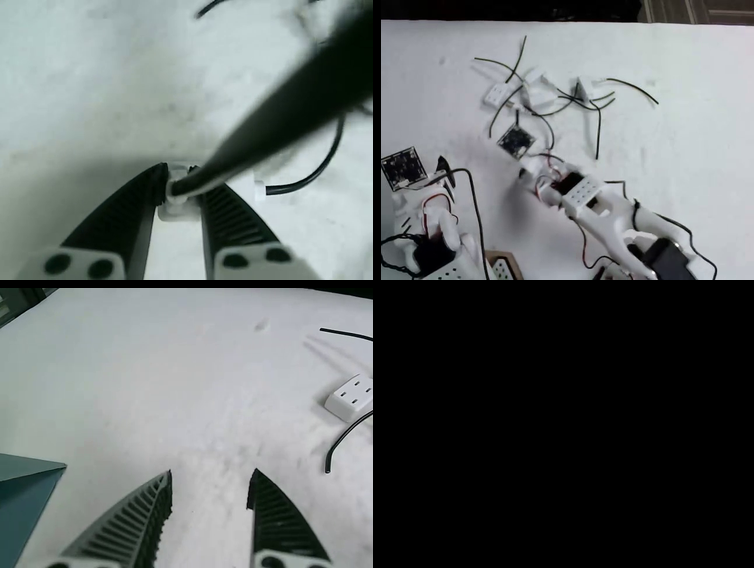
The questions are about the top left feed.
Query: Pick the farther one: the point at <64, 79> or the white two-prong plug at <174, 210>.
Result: the point at <64, 79>
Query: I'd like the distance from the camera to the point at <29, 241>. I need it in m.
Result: ~0.142 m
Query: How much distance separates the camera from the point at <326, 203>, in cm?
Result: ~16.4 cm
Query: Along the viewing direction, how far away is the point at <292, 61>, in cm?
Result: ~17.6 cm
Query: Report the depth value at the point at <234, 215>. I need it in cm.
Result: ~10.1 cm
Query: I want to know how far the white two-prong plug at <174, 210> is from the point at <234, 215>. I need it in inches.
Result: ~1.4 in
